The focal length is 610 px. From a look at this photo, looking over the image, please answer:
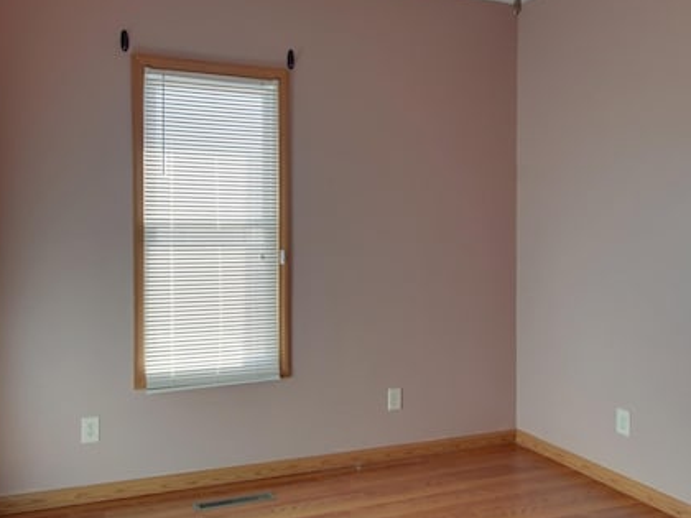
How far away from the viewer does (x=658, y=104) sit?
9.49ft

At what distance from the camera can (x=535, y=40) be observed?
3.68 meters

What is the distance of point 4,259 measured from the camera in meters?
2.80

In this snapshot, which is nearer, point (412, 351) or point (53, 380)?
point (53, 380)

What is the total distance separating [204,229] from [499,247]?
5.90 feet

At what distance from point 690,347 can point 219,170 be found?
2.38 m

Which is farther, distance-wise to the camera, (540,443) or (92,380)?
(540,443)

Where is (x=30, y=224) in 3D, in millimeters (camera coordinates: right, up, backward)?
(-1448, 160, -2837)

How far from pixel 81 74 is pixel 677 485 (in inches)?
133

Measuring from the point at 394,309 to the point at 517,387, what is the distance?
1.00 meters

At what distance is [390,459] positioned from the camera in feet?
11.6

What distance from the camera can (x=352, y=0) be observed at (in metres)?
3.39

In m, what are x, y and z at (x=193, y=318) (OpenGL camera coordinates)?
(-0.77, -0.30, -3.12)

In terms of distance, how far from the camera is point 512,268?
3836 mm

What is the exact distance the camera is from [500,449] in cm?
372

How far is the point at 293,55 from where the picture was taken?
3268 millimetres

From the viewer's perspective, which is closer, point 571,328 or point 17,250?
point 17,250

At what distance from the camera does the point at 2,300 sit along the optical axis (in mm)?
2808

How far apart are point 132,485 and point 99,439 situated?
0.28 metres

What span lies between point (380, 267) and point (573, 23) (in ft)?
5.65

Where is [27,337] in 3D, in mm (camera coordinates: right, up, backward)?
(-1471, -364, -2858)
